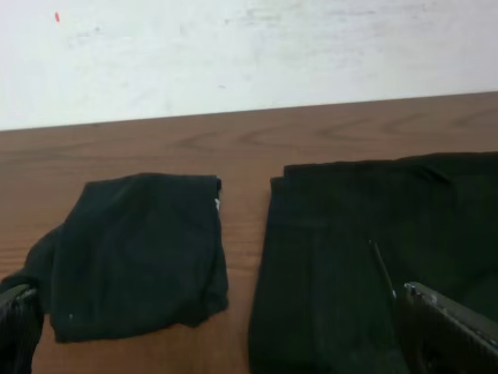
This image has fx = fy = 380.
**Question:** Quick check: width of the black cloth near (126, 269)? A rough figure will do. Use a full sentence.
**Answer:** In reality, the black cloth near (126, 269) is 169 millimeters wide.

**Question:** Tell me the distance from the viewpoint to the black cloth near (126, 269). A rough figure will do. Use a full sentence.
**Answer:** As far as I can tell, the black cloth near (126, 269) is 293 millimeters from the camera.

